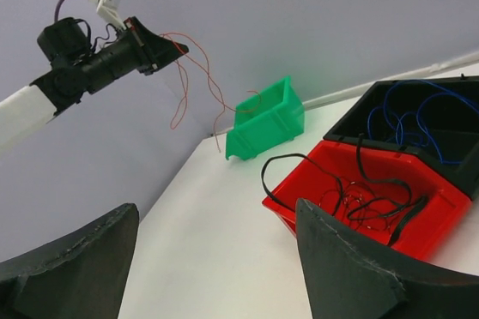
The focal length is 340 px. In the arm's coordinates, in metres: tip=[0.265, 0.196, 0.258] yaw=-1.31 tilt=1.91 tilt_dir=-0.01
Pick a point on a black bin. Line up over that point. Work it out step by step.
Black bin: at (453, 135)
Where the gripper would land: below the image
Gap right in the image ≈ 0.188 m
Gap up in the image ≈ 0.258 m
Image right, in the arm's axes = (cos(yaw), sin(yaw)) = (cos(-1.31), sin(-1.31)) = (0.258, -0.966)
Image up, in the arm's axes = (-sin(yaw), cos(yaw)) = (0.966, 0.258)
Move = gap right × image right + gap up × image up = 0.188 × (0.258, -0.966) + 0.258 × (0.966, 0.258) = (0.298, -0.115) m
New position = tip + move = (0.265, 0.196) + (0.298, -0.115) = (0.563, 0.081) m
Length of the move = √(0.298² + (-0.115)²) = 0.319 m
Lined up already (within 0.02 m)? 0.319 ≥ 0.02, so no
